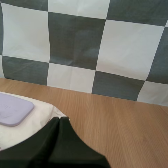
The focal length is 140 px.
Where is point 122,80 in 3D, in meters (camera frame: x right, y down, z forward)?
(0.122, -0.012, 0.444)

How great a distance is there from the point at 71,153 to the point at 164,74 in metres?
0.441

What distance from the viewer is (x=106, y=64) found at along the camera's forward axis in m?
0.426

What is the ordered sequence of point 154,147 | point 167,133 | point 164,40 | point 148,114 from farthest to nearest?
point 148,114, point 164,40, point 167,133, point 154,147

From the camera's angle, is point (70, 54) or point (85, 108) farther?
point (70, 54)

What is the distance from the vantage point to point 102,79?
17.81 inches

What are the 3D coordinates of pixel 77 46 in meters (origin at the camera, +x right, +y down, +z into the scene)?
(-0.021, -0.113, 0.406)

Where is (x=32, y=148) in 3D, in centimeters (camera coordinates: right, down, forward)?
(-2.3, 2.9, 5.8)

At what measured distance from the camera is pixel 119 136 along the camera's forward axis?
1.028 feet

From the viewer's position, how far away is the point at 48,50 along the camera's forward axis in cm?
42.7

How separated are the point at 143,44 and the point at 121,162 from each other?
305 millimetres

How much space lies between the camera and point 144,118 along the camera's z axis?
396 millimetres

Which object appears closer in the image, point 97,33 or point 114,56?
point 97,33

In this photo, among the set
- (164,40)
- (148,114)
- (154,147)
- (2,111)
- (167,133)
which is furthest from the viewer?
(148,114)

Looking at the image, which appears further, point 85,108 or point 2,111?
point 85,108

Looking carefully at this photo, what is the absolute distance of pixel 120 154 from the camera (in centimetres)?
27.1

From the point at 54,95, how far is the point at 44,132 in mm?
347

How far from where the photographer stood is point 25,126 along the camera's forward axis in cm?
20.2

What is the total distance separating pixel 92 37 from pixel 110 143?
27.9cm

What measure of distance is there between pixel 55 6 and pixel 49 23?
0.154 feet

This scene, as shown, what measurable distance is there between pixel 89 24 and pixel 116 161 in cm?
33.0

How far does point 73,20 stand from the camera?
366 mm

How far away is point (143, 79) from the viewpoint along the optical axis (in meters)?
0.433
